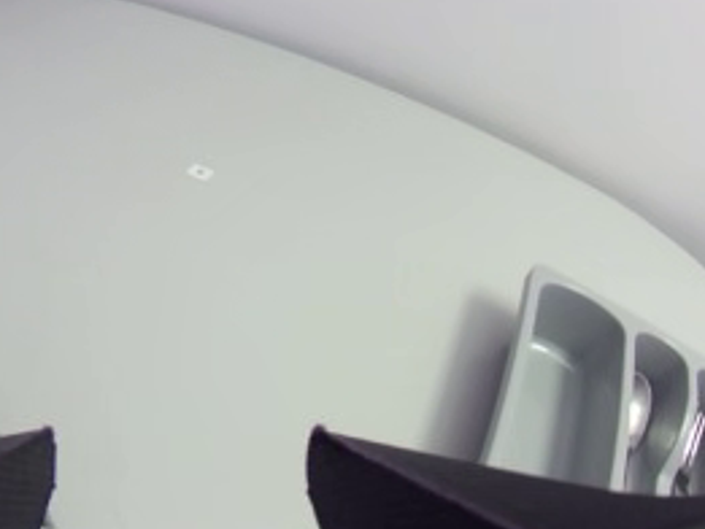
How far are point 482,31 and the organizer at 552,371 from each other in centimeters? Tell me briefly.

Estimated: 36.9 centimetres.

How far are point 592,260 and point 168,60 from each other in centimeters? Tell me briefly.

Estimated: 47.2 centimetres.

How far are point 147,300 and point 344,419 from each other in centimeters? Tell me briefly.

Estimated: 14.8 centimetres.

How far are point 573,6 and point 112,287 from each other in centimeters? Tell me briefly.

Estimated: 52.0 centimetres.

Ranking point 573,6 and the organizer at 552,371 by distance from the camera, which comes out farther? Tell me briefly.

point 573,6

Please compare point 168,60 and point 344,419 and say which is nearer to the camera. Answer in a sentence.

The closer one is point 344,419.

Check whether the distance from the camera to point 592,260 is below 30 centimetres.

No.

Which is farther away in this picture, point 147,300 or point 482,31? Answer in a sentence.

That would be point 482,31.

